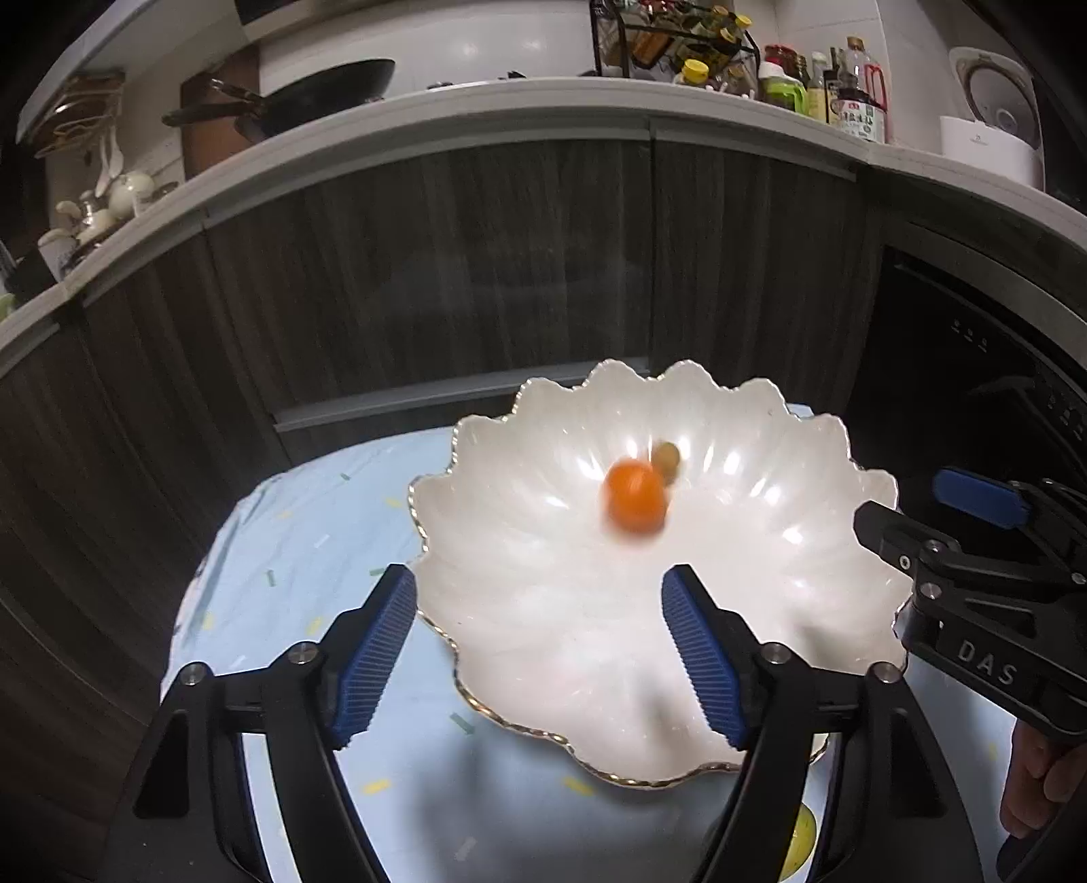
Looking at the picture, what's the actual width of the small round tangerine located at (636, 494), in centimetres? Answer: 3.8 centimetres
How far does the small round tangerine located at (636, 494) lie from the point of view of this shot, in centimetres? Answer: 25.2 centimetres
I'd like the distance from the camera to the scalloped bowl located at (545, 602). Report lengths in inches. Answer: 9.2 inches
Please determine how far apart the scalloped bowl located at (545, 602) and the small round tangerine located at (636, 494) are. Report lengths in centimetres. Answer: 8.5 centimetres
